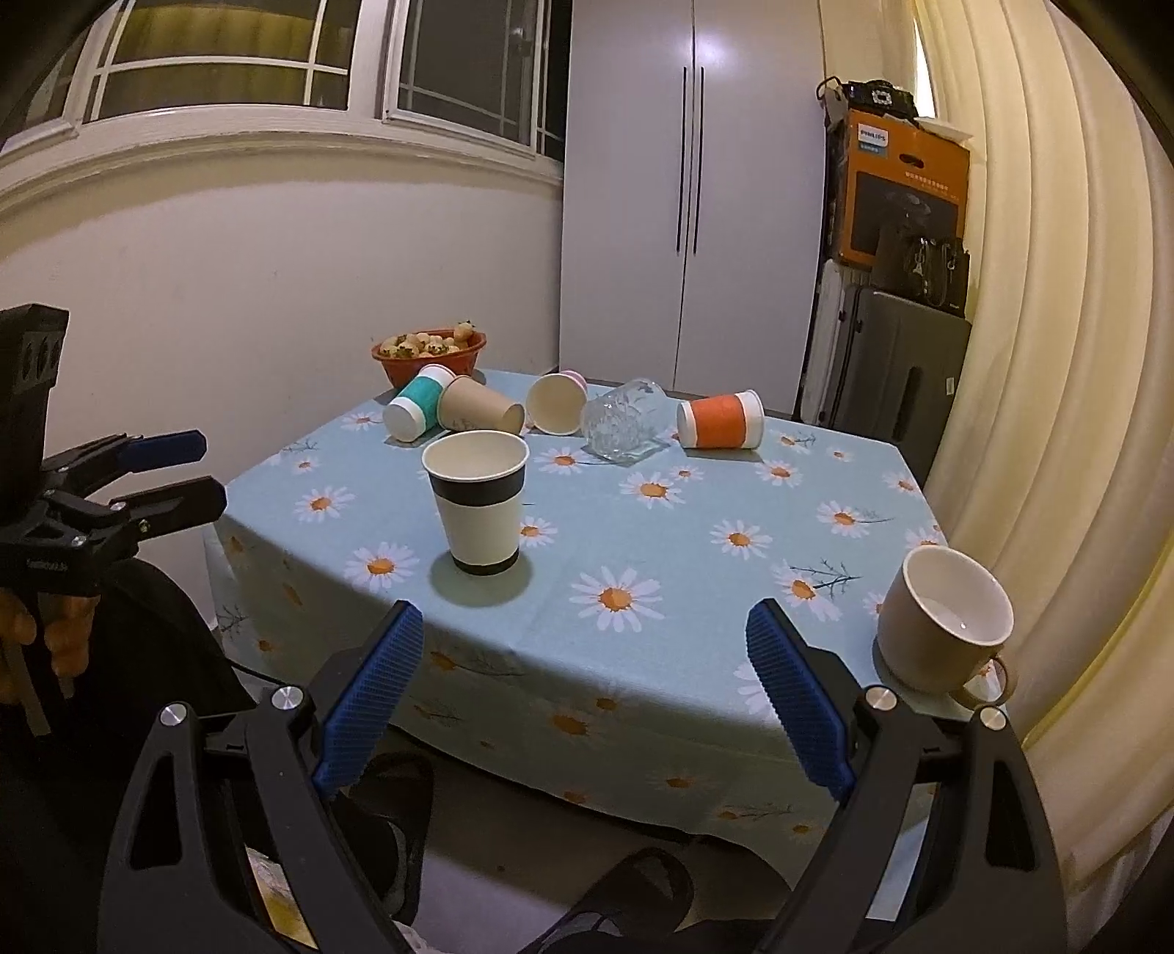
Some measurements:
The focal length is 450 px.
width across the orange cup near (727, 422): 6.1 cm
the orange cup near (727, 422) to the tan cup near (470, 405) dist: 29.0 cm
